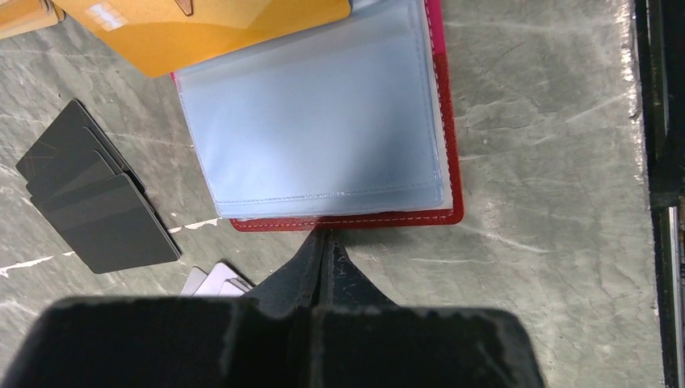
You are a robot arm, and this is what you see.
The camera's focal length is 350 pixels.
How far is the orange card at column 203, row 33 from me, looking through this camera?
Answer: 111 mm
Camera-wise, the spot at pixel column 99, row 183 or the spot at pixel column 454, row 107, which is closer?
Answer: the spot at pixel column 454, row 107
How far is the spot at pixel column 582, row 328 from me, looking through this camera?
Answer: 133 mm
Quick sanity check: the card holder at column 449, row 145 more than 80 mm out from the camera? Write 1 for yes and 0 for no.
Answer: 1
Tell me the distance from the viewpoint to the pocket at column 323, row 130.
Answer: 116 mm
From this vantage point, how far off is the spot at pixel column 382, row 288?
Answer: 156 mm
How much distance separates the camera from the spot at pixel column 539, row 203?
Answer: 117 mm
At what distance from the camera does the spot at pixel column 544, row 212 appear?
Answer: 117 mm
